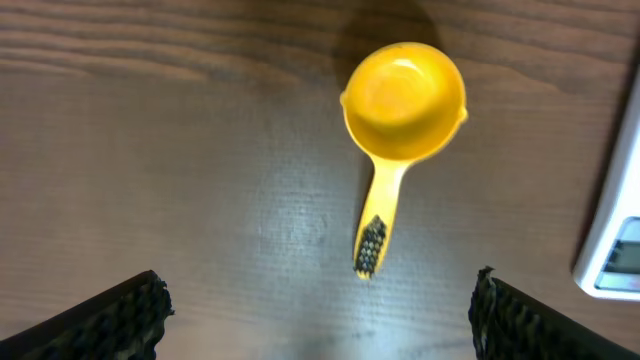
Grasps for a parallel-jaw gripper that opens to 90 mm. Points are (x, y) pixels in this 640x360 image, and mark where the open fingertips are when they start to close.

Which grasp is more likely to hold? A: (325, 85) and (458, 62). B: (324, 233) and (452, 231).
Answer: A

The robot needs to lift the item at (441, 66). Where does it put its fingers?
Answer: [[328, 130], [458, 135]]

